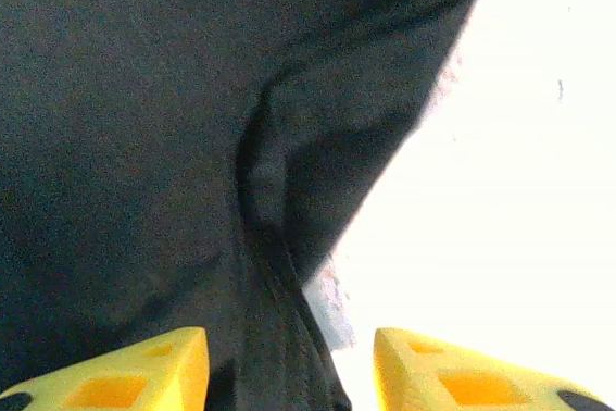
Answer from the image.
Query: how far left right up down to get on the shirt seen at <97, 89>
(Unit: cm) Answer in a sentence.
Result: Shift 7.7 centimeters left and 3.3 centimeters up.
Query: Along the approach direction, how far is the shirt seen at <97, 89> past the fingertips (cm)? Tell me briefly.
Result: Around 10.2 centimeters to go.
